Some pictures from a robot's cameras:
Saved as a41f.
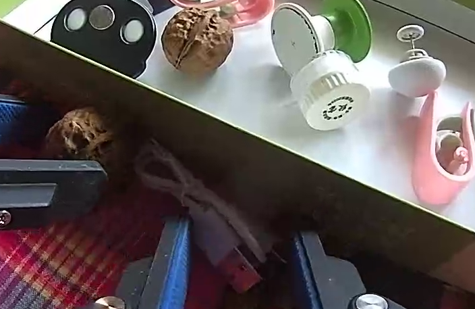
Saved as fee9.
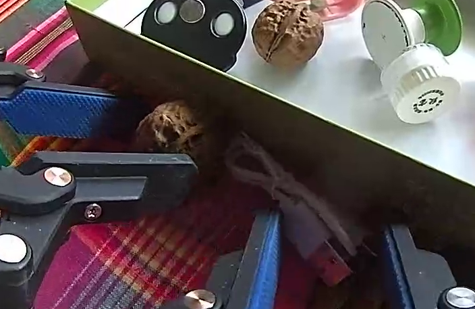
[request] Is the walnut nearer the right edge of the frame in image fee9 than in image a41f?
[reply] yes
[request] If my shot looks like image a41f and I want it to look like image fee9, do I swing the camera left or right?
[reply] left
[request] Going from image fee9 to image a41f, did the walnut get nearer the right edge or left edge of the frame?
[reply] left edge
